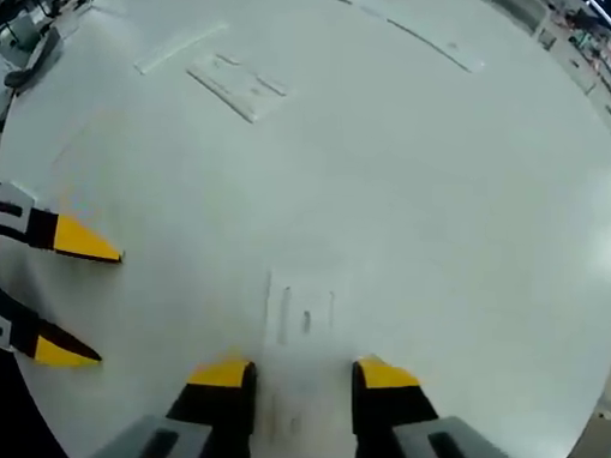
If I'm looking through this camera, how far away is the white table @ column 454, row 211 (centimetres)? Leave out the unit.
14.2
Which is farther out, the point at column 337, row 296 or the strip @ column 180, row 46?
strip @ column 180, row 46
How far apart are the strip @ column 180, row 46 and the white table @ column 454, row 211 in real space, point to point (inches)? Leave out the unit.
11.6
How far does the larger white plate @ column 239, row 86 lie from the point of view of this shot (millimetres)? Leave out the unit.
167
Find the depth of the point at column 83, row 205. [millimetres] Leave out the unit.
138
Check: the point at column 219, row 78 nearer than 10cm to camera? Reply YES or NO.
NO.
